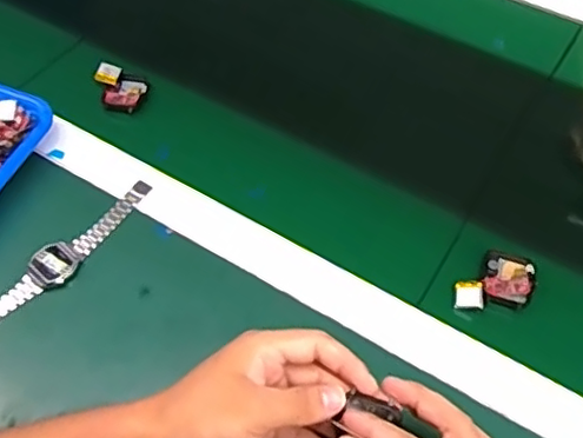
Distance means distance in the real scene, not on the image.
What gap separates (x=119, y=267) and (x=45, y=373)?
0.092 metres

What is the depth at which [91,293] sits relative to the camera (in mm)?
502

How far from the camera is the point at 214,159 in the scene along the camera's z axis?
0.592m

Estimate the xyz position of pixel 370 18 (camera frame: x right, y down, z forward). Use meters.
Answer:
(0.142, -0.364, 1.258)

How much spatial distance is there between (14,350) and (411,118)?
1.016 metres

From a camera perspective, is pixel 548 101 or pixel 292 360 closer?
pixel 292 360

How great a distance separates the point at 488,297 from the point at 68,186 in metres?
0.334

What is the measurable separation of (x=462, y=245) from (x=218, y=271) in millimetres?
189

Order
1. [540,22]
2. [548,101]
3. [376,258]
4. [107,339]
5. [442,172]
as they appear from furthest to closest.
[442,172], [548,101], [540,22], [376,258], [107,339]

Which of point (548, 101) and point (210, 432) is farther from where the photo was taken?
point (548, 101)

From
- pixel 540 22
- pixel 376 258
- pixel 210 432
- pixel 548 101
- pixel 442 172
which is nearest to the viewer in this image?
pixel 210 432

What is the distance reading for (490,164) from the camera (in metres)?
1.311

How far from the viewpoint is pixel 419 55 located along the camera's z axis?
50.52 inches

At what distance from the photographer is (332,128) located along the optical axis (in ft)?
4.588

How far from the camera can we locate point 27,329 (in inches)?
19.03

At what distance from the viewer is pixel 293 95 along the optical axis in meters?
1.369

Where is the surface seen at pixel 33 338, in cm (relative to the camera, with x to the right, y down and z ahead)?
(-18.3, 8.5, 48.1)

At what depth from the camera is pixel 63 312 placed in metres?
0.493

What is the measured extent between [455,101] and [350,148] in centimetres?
22.6

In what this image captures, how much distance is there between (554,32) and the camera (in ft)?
2.307

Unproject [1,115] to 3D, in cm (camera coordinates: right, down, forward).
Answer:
(-24.1, -8.6, 55.9)

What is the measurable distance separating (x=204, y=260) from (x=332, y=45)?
0.886 meters

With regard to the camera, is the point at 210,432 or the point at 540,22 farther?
the point at 540,22
